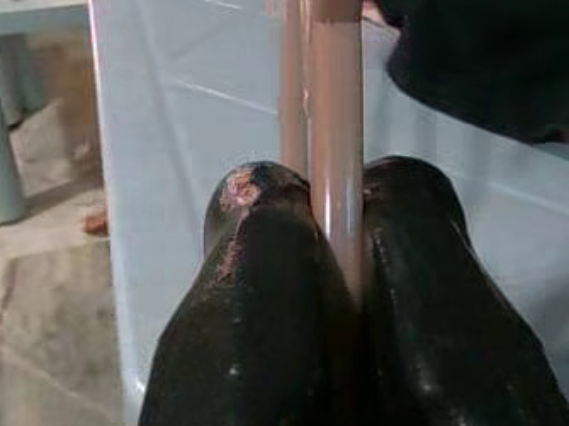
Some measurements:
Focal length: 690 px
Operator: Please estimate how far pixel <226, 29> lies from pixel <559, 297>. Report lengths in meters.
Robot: Around 0.249 m.
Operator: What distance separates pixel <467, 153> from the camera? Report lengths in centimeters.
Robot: Roughly 27.0 cm from the viewpoint.
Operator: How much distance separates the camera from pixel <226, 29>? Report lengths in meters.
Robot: Roughly 0.386 m.
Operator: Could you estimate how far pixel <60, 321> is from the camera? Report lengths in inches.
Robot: Depth: 47.9 in.
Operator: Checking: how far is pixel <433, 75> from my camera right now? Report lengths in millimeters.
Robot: Estimated at 321 mm.
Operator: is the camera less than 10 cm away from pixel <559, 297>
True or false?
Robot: false
